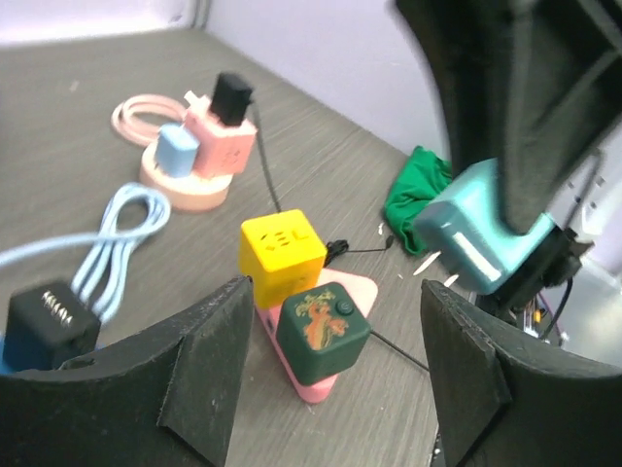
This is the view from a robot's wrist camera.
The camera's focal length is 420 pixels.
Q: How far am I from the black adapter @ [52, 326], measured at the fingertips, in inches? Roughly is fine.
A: It's 5 in.
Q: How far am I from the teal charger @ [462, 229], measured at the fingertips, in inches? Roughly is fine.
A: It's 2 in.
